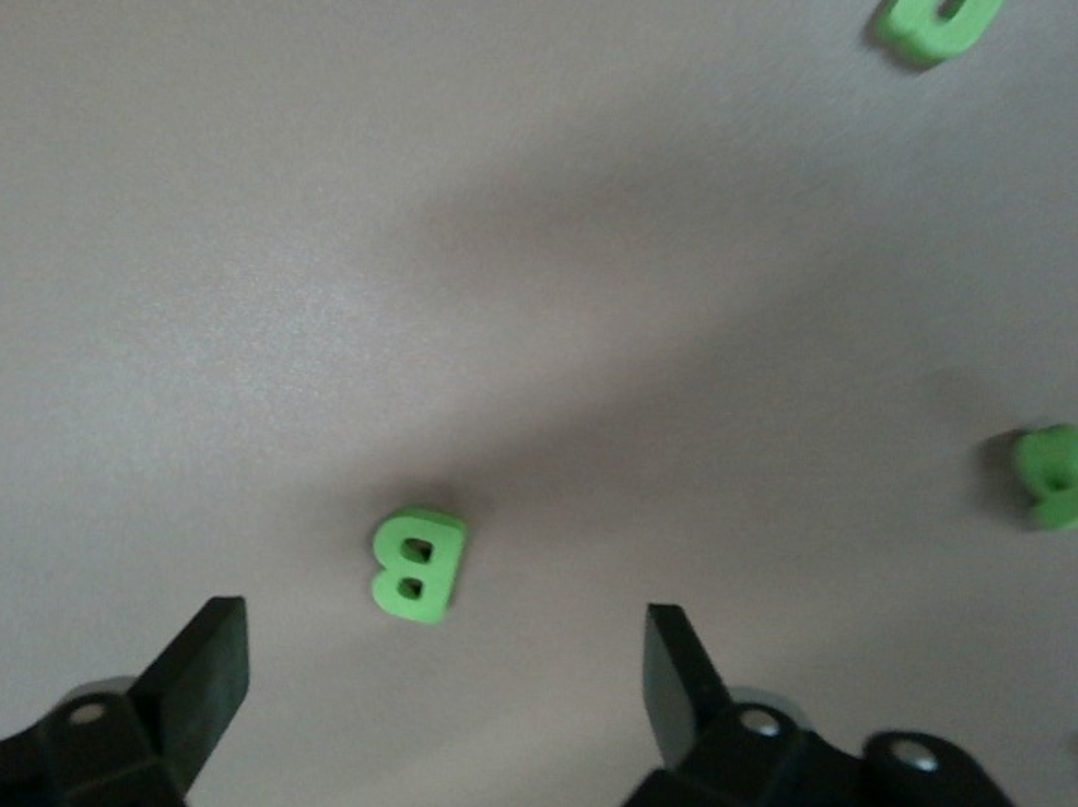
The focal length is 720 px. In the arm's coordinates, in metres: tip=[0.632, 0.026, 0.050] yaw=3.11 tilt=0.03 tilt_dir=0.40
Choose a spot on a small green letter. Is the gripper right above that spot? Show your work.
Small green letter: pixel (417, 539)
Where the gripper would land: (459, 571)
Error right in the image ≈ -0.013 m
Error up in the image ≈ 0.007 m
Image right, in the arm's axes = (cos(yaw), sin(yaw)) = (cos(3.11), sin(3.11)) = (-1.000, 0.032)
Image up, in the arm's axes = (-sin(yaw), cos(yaw)) = (-0.032, -1.000)
Move = error right · image right + error up · image up = -0.013 · (-1.000, 0.032) + 0.007 · (-0.032, -1.000) = (0.013, -0.007) m
New position = tip + move = (0.632, 0.026) + (0.013, -0.007) = (0.645, 0.019) m
Distance to move = √(0.013² + (-0.007)²) = 0.015 m
Lined up (within 0.02 m)? 0.015 < 0.02, so yes
